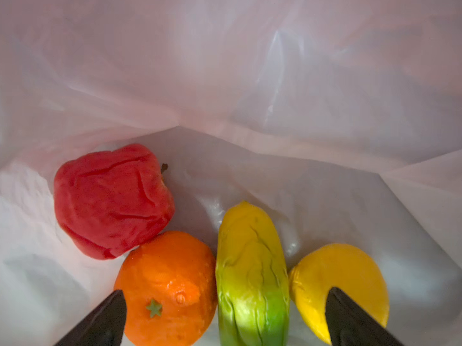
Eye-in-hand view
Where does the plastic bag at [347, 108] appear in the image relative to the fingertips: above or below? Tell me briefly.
In the image, the plastic bag at [347, 108] is above the fingertips.
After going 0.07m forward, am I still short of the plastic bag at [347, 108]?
yes
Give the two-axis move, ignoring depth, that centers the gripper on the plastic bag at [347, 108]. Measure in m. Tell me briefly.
The move is 0.091m right and 0.062m up.
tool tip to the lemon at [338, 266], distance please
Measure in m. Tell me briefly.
About 0.074m.
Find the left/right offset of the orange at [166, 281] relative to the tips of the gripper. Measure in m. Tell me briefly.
Maybe 0.033m left.
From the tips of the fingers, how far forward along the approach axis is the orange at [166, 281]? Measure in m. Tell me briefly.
Around 0.023m to go.
